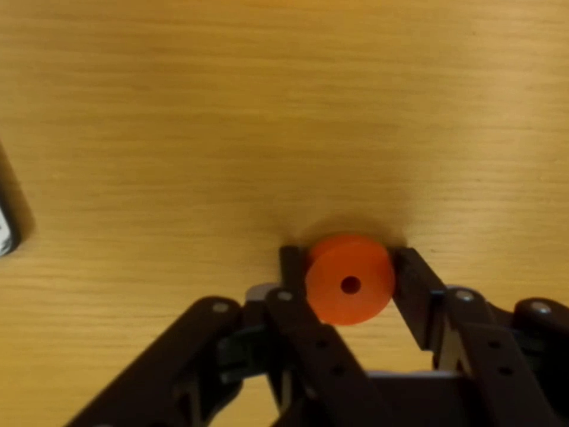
From this vantage point, how far off is pixel [278, 104] in mm? 150 mm
What's the difference between how far pixel [544, 310] is and how far pixel [494, 347] is from the camera in mm? 21 mm
What distance separates pixel [494, 347] from pixel [293, 271] in mm? 65 mm
nearer the camera? pixel [293, 271] or pixel [19, 284] pixel [293, 271]
Taking depth into account, what's the distance between pixel [544, 310] and pixel [19, 284] in mm? 179 mm
Tell me the distance from the viewpoint to pixel [16, 160]. Measure in mm. 149 mm
